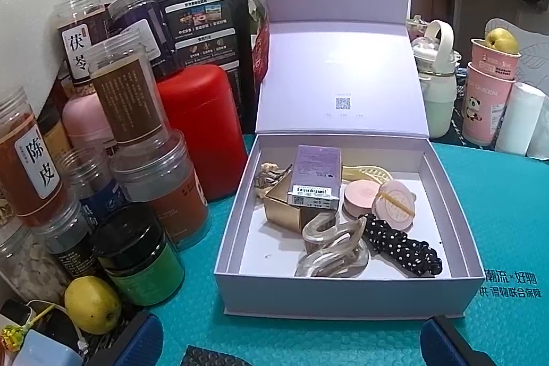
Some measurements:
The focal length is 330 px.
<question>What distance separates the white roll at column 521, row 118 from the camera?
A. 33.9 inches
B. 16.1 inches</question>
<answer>B</answer>
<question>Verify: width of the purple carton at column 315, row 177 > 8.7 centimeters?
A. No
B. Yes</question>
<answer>A</answer>
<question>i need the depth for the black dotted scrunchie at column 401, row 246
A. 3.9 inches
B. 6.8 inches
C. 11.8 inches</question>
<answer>C</answer>
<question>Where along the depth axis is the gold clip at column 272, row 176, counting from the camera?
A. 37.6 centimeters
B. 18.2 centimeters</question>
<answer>A</answer>
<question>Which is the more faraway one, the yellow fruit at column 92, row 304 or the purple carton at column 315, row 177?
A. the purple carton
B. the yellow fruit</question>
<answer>A</answer>
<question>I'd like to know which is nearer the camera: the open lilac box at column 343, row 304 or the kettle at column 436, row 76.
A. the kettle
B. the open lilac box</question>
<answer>B</answer>
